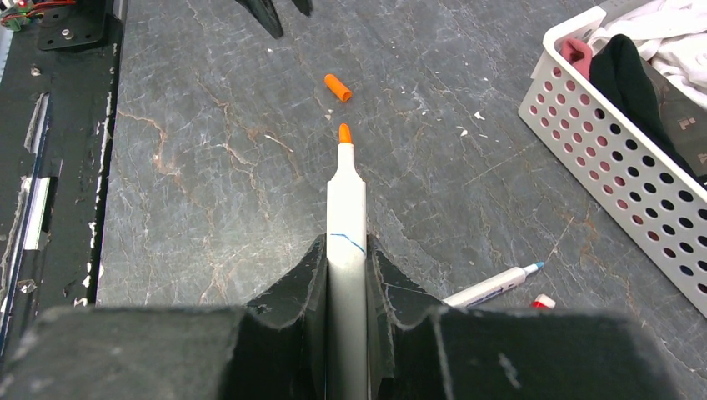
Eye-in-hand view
(1) point (187, 257) further than 190 mm from cam
Yes or no?
Solution: Yes
(2) Tell me which of point (649, 82) and point (110, 238) is more distant from the lens.
Solution: Point (110, 238)
(3) How far off is point (348, 180) from point (616, 132), in mm?
Solution: 233 mm
